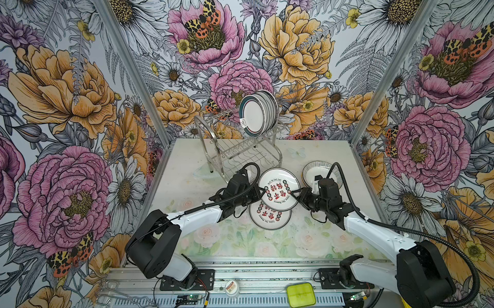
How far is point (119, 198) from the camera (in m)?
0.831
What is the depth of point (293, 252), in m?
0.824
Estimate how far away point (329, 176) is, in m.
0.789
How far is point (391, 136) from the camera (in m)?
0.942
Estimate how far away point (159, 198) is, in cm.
100.6
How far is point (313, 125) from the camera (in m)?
1.193
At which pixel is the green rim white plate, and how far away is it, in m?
(255, 116), 0.809 m
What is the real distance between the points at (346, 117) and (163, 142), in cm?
112.7
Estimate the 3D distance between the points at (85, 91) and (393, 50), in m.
1.233
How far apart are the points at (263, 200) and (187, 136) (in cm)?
71.1
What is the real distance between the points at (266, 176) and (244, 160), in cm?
22.8
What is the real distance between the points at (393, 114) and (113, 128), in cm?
124.7
